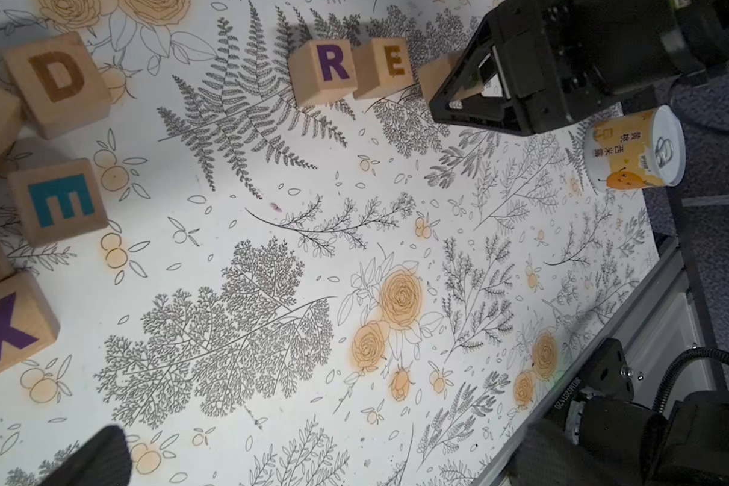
(1) Determine if the end effector, advanced 70 cm along its pointing direction, would still be short of the small can. Return a boolean.
Solution: False
(2) Does the small can appear on the left or right relative to the tool tip? Tell me briefly.
Solution: Right, judging by the image.
